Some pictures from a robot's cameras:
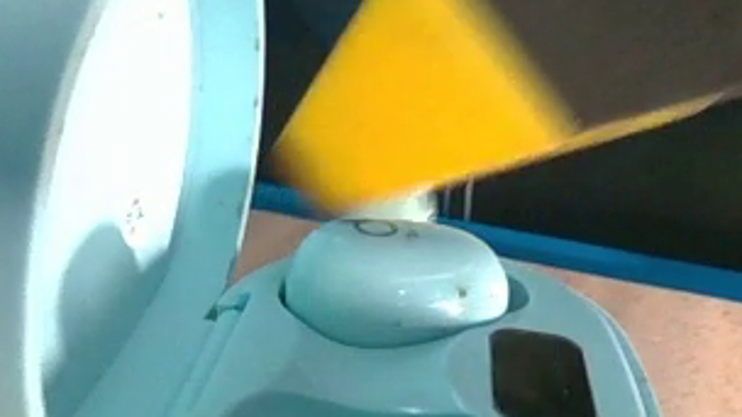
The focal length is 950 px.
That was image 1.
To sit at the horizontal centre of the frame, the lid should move right.
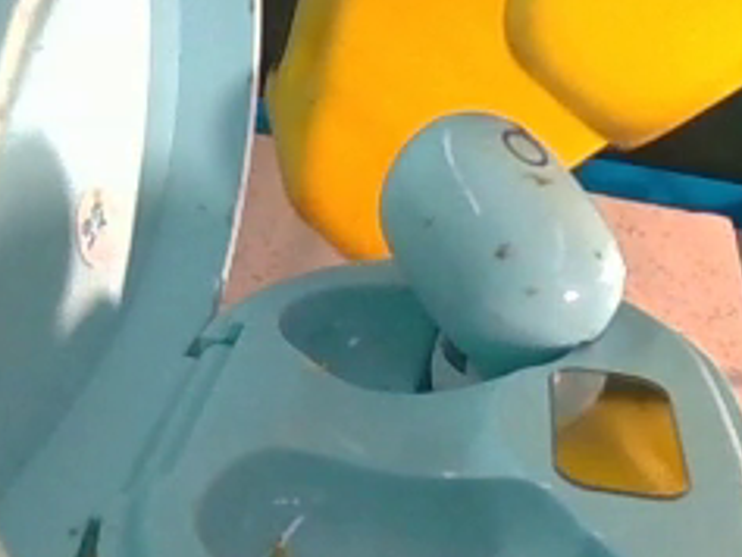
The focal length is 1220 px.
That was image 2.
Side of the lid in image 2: left.
